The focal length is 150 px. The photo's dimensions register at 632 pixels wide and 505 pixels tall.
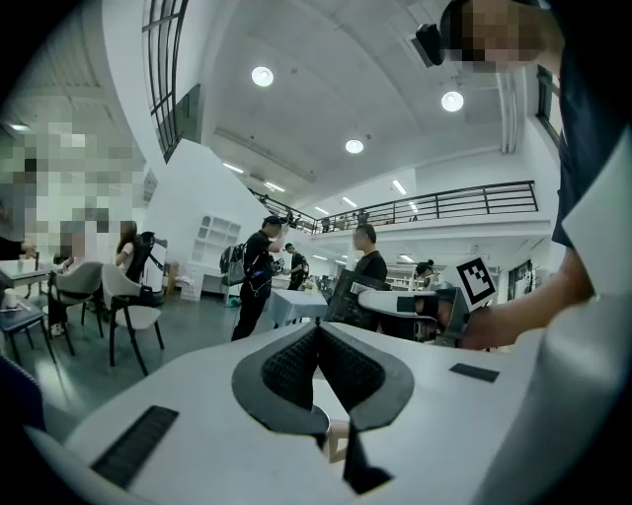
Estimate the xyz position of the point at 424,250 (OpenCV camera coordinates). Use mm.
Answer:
(3948, -59, 4906)

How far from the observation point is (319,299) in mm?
2221

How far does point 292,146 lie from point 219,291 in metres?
6.77

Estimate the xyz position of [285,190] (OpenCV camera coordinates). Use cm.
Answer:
(-221.8, -417.3, 967.7)

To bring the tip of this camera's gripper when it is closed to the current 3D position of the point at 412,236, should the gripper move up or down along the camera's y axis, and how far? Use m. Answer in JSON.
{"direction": "up", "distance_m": 0.544}

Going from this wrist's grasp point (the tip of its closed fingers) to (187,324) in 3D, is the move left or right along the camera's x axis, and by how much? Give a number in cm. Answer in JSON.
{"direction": "left", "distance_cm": 205.8}

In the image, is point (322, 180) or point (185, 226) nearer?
point (185, 226)

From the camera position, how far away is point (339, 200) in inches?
357.35

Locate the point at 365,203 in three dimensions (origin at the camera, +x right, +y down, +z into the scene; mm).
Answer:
(2960, -2998, 8833)

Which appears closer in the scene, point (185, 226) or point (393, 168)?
point (185, 226)

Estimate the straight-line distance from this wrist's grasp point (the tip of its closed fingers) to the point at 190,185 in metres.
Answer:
4.82

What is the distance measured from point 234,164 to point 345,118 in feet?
22.57

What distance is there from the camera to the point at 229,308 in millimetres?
3176

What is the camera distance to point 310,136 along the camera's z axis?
550.3cm

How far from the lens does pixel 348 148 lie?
4531mm

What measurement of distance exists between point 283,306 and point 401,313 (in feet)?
5.70

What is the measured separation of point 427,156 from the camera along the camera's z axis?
4.28m

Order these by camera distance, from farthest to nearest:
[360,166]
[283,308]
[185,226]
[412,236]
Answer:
1. [360,166]
2. [412,236]
3. [185,226]
4. [283,308]

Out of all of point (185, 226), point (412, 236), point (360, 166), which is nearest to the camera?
point (185, 226)

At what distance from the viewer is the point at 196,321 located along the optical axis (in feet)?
6.51

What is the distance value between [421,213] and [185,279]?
6.82 meters

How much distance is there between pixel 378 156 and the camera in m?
5.66

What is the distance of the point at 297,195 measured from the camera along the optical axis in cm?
1004.8

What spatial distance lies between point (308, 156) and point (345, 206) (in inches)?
164.27

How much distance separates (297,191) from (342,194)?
306.0cm

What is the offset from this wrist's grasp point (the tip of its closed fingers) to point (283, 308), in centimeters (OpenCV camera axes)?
(-41.9, 62.6, 158.7)

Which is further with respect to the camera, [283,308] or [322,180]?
[322,180]
